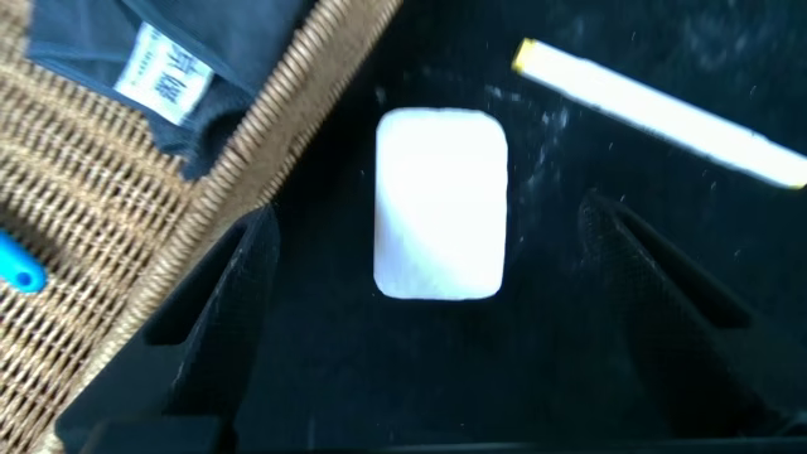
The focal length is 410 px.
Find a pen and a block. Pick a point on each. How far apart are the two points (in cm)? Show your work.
Pen: at (656, 107), depth: about 19.3 cm
Block: at (441, 202), depth: about 18.1 cm
Difference in the image plane: about 11.4 cm
Depth difference = 19.3 - 18.1 = 1.2 cm
Total distance = sqrt(difference in the image plane^2 + depth difference^2) = sqrt(11.4^2 + 1.2^2) = 11.5 cm
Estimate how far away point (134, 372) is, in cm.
6.8
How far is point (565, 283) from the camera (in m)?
0.21
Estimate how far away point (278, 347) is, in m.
0.21
